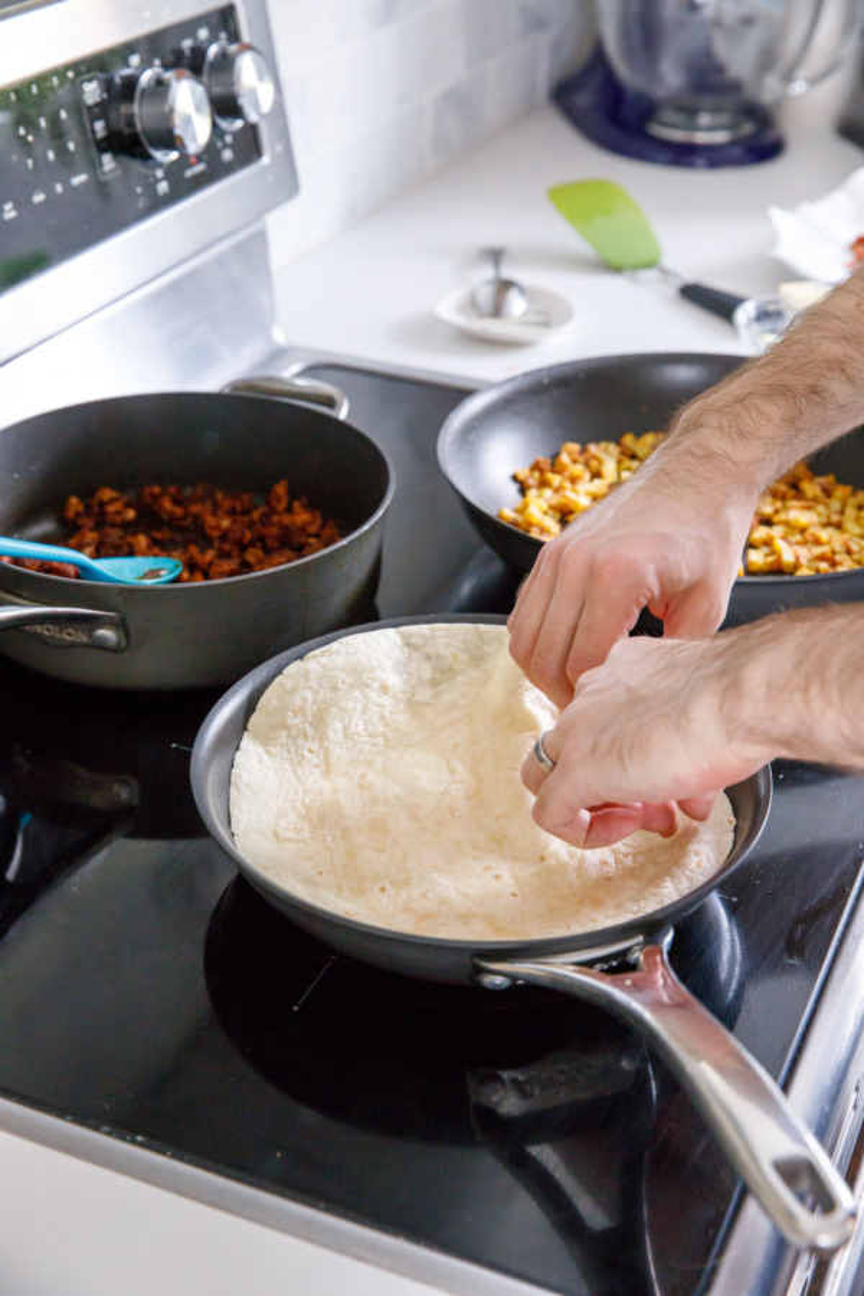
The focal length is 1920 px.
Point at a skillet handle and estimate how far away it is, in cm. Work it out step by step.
Location: (717, 1089)
Endpoints: (542, 959), (853, 1227)
Apparent span = sqrt((853 - 542)^2 + (1227 - 959)^2) = 411 px
Physical span ≈ 16.8 cm
Distance from the camera = focal length * physical span / apparent span = 1920 * 16.8 / 411 = 78.5 cm
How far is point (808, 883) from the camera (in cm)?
97.3
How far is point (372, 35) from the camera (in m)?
1.604
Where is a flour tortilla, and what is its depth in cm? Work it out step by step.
Location: (434, 795)
Endpoints: (252, 722), (680, 894)
Apparent span = sqrt((680 - 252)^2 + (894 - 722)^2) = 461 px
Physical span ≈ 22.9 cm
Distance from the camera = focal length * physical span / apparent span = 1920 * 22.9 / 461 = 95.4 cm
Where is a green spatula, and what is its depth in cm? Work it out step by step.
Location: (628, 238)
Endpoints: (556, 185), (730, 317)
Apparent span = sqrt((730 - 556)^2 + (317 - 185)^2) = 218 px
Physical span ≈ 18.0 cm
Distance from the camera = focal length * physical span / apparent span = 1920 * 18.0 / 218 = 158.5 cm
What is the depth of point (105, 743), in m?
1.059
